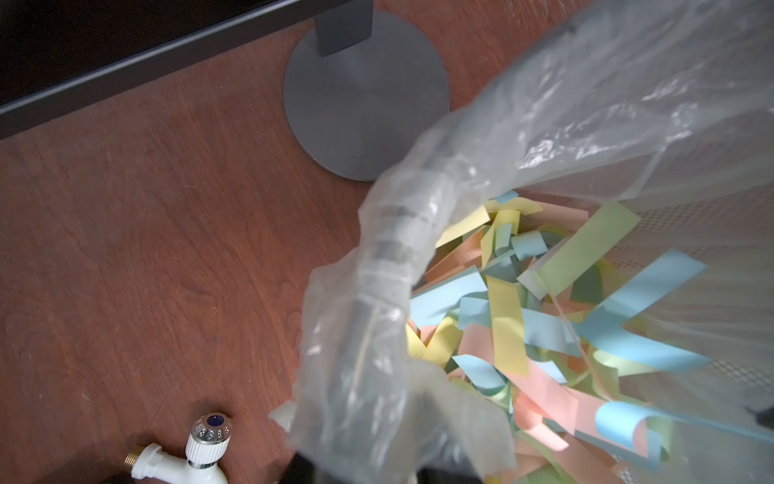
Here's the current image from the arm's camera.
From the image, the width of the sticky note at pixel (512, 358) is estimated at 1.8 cm.
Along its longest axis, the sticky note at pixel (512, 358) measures 5.4 cm.
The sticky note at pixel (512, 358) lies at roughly 14.5 cm from the camera.
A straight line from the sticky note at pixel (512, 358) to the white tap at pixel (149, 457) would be 34.8 cm long.
